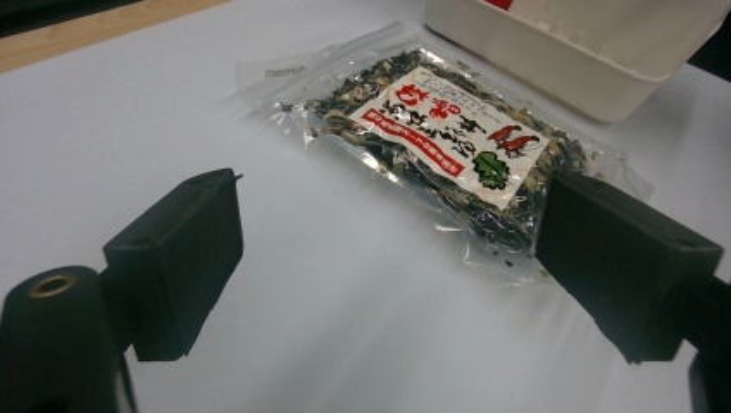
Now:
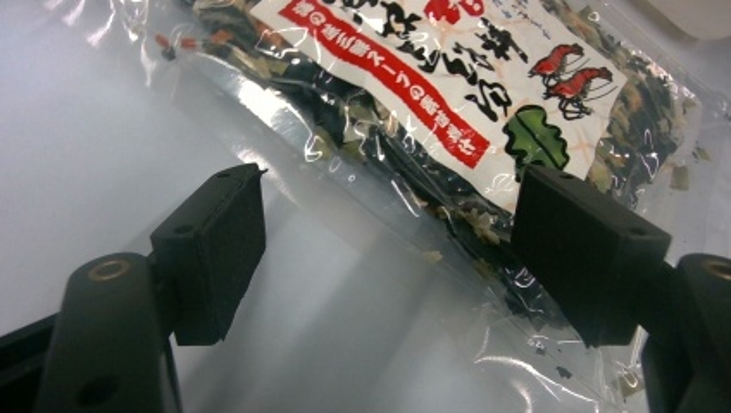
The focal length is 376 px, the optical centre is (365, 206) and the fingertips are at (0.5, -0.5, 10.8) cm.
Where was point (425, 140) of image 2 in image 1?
[431, 165]
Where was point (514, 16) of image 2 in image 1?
[478, 114]
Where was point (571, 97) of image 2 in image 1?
[513, 148]
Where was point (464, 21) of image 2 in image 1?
[450, 117]
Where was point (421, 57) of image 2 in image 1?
[428, 132]
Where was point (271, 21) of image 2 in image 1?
[358, 120]
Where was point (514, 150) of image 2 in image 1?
[478, 170]
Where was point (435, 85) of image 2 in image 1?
[435, 142]
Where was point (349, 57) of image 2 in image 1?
[393, 132]
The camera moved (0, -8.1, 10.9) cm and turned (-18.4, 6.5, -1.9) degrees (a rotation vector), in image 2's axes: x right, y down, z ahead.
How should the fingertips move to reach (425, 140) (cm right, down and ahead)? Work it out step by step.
In image 1: (431, 165)
Lens distortion: small
Without the rotation = (431, 165) rotated by (18.4, -6.5, 1.9) degrees = (395, 37)
Disparity in y = 37 − 140 = -103 px
Pixels from centre = 37 − 206 = -169 px
Depth = (focal length × move down − pixels from centre × move ahead) ÷ disparity = (376 × (-8.1) − (-169) × 10.9) ÷ (-103) = (-3045.6 − (-1842.1)) ÷ (-103) = -1203.5 ÷ (-103) = 11.7 cm
Right of the camera = (x − centre x) × depth ÷ focal length = (425 − 365) × 11.7 ÷ 376 = 1.9 cm
Down from the camera = (y − centre y) × depth ÷ focal length = (140 − 206) × 11.7 ÷ 376 = -2.1 cm
Offset = (right, down, depth) − fingertips = (1.9, -2.1, 11.7) − (0.5, -0.5, 10.8) = (1.4, -1.6, 0.9) cm
If I closed now, would that point be between the fingertips? maybe
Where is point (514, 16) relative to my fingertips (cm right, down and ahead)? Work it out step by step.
In image 1: (478, 114)
Lens distortion: small
Without the rotation = (478, 114) rotated by (18.4, -6.5, 1.9) degrees = (450, -21)
Disparity in x = 450 − 514 = -64 px
Pixels from centre = 450 − 365 = 85 px
Depth = (focal length × move right − pixels from centre × move ahead) ÷ disparity = (376 × 0 − 85 × 10.9) ÷ (-64) = (0 − 926.5) ÷ (-64) = -926.5 ÷ (-64) = 14.5 cm
Right of the camera = (x − centre x) × depth ÷ focal length = (514 − 365) × 14.5 ÷ 376 = 5.7 cm
Down from the camera = (y − centre y) × depth ÷ focal length = (16 − 206) × 14.5 ÷ 376 = -7.3 cm
Offset = (right, down, depth) − fingertips = (5.7, -7.3, 14.5) − (0.5, -0.5, 10.8) = (5.2, -6.8, 3.7) cm
If I closed now, would that point be between the fingertips? no
